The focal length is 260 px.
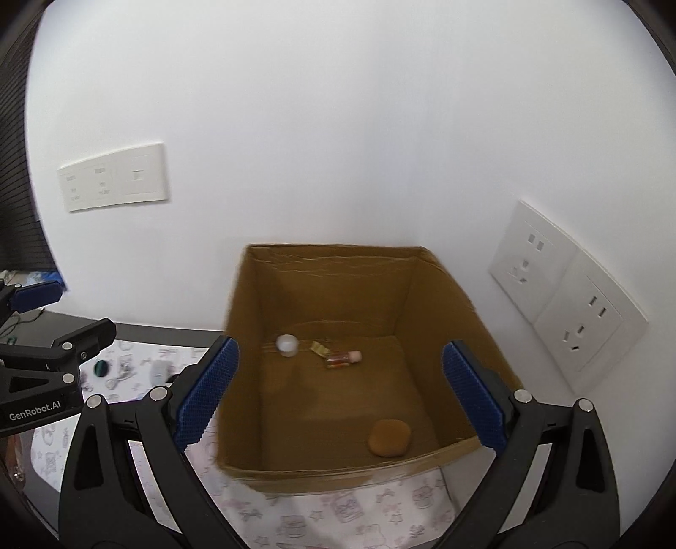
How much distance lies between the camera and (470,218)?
0.29 meters

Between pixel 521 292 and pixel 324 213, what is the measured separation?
0.28 metres

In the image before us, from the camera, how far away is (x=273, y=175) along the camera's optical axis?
32.9 cm

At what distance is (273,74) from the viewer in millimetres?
247

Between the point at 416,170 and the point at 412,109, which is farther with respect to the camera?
the point at 416,170

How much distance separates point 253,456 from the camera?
0.801ft

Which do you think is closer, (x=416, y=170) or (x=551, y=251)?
(x=551, y=251)

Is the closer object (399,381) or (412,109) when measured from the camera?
(412,109)

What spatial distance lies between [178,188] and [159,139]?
8.1cm

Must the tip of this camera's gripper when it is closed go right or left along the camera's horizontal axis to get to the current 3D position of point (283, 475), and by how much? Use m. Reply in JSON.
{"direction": "left", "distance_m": 0.039}

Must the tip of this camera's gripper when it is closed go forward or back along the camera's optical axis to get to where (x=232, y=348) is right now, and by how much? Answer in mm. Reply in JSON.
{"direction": "back", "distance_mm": 26}

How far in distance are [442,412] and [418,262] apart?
0.789 feet

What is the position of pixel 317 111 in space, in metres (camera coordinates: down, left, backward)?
(-0.196, 0.027, -0.286)

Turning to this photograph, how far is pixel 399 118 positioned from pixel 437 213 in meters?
0.15

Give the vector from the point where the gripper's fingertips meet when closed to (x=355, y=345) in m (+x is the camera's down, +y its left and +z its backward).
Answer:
(0.112, -0.030, -0.351)

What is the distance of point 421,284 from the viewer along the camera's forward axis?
0.40 m

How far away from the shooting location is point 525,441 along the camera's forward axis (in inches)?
1.78

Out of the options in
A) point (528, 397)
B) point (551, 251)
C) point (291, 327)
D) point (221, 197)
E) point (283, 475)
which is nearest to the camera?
point (528, 397)

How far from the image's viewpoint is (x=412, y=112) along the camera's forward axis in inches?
11.70

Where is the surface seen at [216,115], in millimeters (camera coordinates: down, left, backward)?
(-194, 156, -265)

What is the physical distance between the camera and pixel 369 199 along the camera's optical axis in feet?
1.21

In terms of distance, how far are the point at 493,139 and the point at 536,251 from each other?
136 millimetres

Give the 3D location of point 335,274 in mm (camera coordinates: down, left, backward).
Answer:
(11, 6, -407)

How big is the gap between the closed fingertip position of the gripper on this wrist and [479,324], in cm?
21.4

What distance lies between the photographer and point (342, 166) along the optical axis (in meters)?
0.34

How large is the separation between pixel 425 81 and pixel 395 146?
0.11m

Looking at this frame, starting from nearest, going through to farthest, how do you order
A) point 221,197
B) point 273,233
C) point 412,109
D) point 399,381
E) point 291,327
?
1. point 412,109
2. point 221,197
3. point 273,233
4. point 399,381
5. point 291,327
